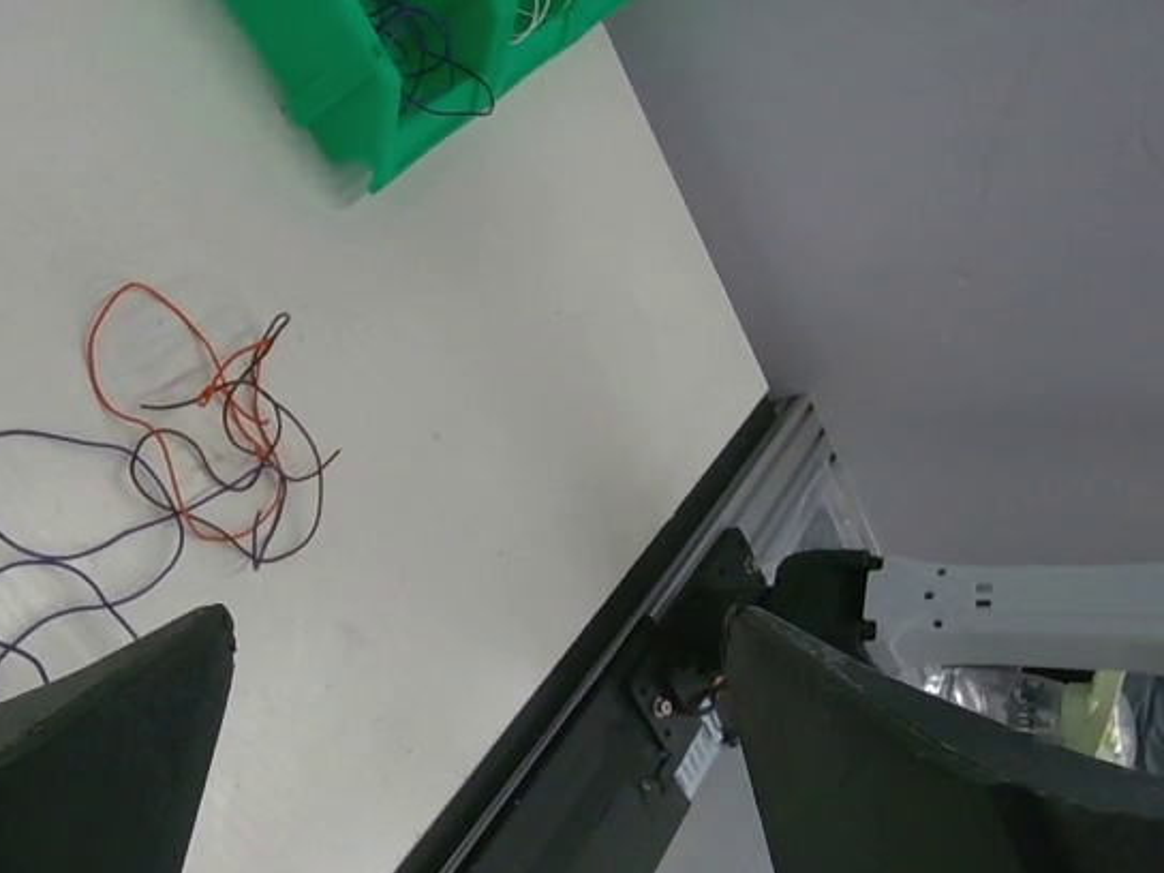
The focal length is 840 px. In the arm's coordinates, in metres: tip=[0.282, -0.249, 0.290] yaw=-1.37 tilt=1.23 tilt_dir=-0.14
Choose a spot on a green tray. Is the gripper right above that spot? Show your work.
Green tray: at (324, 54)
Where the gripper would land: (34, 667)
Gap right in the image ≈ 0.090 m
Gap up in the image ≈ 0.310 m
Image right, in the arm's axes = (cos(yaw), sin(yaw)) = (cos(-1.37), sin(-1.37)) = (0.199, -0.980)
Image up, in the arm's axes = (-sin(yaw), cos(yaw)) = (0.980, 0.199)
Move = gap right · image right + gap up · image up = 0.090 · (0.199, -0.980) + 0.310 · (0.980, 0.199) = (0.322, -0.027) m
Target = tip + move = (0.282, -0.249) + (0.322, -0.027) = (0.604, -0.276) m
Distance to move = √(0.322² + (-0.027)²) = 0.323 m
Lined up (within 0.02 m)? 0.323 ≥ 0.02, so no
